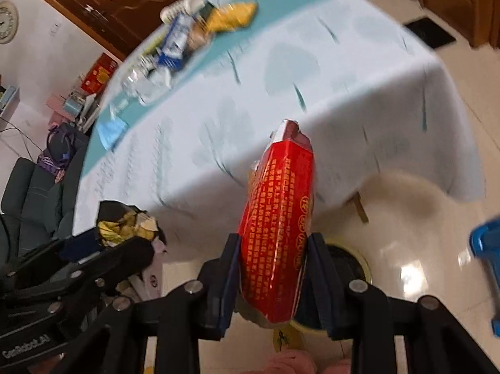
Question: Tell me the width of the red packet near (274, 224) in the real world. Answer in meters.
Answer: 0.031 meters

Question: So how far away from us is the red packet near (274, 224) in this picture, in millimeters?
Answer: 104 millimeters

